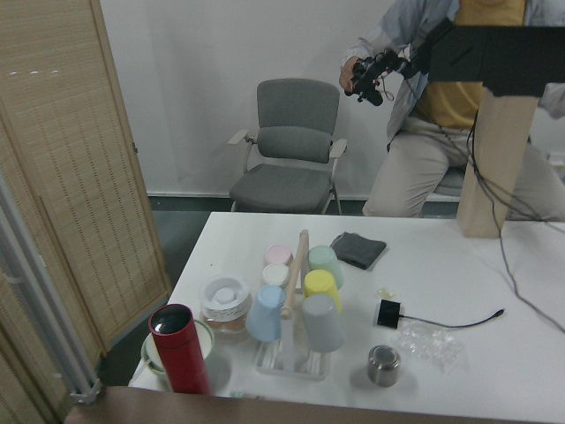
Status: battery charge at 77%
> How far apart are the spot at (288, 81) and the red flask at (181, 349) in real space, point to point? (in cm) Just the number.
170.1
> How far is the spot at (197, 370) located from the spot at (450, 267)? (in cm) Just the number.
65.4
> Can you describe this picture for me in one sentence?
A white table holds a rack of pastel cups, a red tumbler, a metal container and a small black device with a cable, with a grey office chair and a person holding a black device behind it.
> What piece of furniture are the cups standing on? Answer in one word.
Table
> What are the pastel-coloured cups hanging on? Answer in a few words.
A rack with a wooden handle
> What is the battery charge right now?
77%
